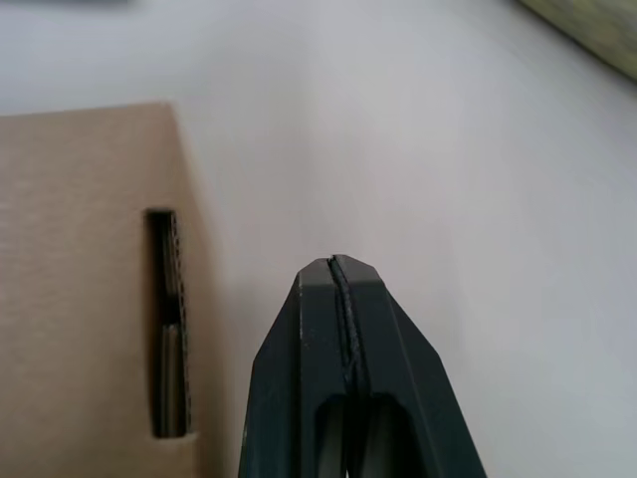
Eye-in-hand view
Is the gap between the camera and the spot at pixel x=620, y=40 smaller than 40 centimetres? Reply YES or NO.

YES

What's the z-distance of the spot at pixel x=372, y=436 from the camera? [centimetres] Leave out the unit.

6.0

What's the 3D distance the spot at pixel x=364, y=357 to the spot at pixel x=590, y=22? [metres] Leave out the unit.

0.224

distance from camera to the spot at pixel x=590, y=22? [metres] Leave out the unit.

0.193

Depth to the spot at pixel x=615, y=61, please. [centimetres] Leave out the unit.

19.3

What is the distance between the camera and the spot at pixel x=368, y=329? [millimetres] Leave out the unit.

65

